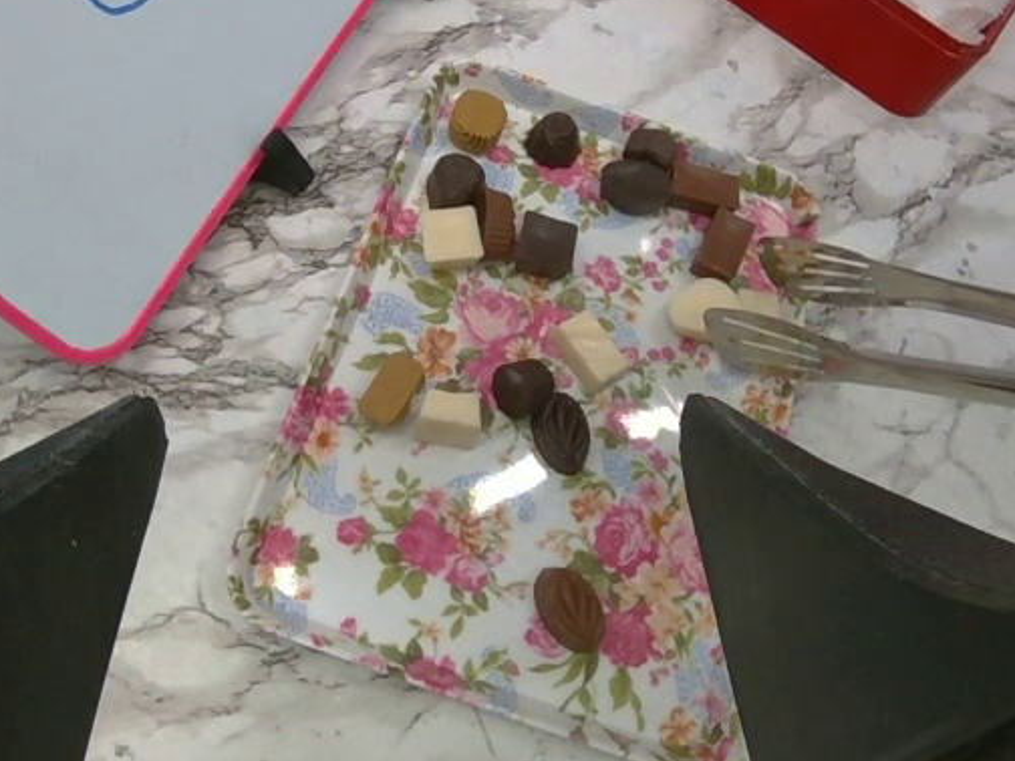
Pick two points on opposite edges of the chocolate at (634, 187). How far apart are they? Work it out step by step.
Real size ~ 3.5 cm
Edges: (601, 187), (671, 187)
Apparent size = 671 - 601 = 70 px
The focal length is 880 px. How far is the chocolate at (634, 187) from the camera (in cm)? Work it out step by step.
Distance from the camera = focal length * real size / apparent size = 880 * 3.5 / 70 = 44.0 cm
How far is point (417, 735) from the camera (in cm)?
33.9
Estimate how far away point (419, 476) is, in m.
0.378
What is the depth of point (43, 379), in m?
0.373
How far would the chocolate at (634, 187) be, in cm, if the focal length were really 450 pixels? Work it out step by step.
Distance from the camera = focal length * real size / apparent size = 450 * 3.5 / 70 = 22.5 cm
